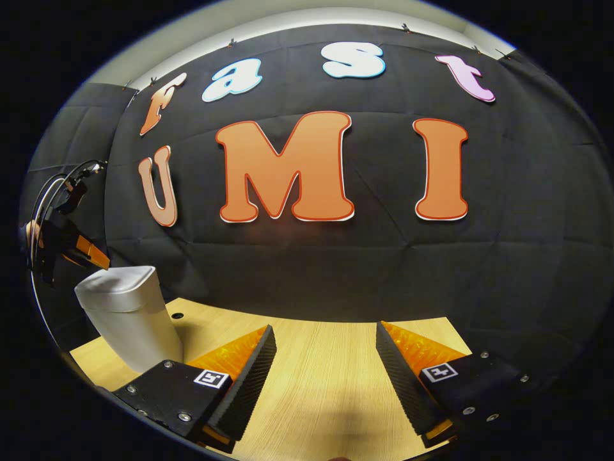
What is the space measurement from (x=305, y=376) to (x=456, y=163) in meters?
0.69

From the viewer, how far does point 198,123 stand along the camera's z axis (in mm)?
516

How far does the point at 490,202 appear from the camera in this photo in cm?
38.6

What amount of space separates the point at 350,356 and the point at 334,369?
6.2 centimetres

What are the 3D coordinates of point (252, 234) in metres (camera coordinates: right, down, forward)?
(-0.148, 0.012, 0.545)

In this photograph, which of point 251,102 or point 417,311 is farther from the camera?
point 417,311

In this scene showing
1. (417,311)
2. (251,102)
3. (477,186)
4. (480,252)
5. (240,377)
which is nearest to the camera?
(240,377)

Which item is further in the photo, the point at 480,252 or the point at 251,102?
the point at 251,102

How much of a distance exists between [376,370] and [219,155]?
0.76 meters

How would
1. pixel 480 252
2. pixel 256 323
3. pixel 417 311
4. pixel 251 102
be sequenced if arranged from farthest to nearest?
pixel 256 323 > pixel 417 311 > pixel 251 102 > pixel 480 252

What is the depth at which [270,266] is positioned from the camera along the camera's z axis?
1.858 feet

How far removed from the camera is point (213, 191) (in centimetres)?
53.9

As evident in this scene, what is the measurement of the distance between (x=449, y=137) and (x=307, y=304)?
2.221ft

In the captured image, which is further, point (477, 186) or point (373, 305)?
point (373, 305)

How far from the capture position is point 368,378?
335 millimetres

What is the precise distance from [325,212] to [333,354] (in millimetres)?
419

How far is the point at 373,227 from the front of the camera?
18.62 inches

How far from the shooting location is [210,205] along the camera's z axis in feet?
1.81

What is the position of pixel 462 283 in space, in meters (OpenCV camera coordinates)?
(0.461, 0.179, 0.463)

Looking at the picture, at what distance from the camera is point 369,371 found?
35.8cm

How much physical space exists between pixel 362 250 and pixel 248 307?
17.85 inches

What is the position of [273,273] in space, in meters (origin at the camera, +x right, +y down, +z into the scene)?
(-0.098, 0.138, 0.573)

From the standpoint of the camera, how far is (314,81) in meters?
0.42
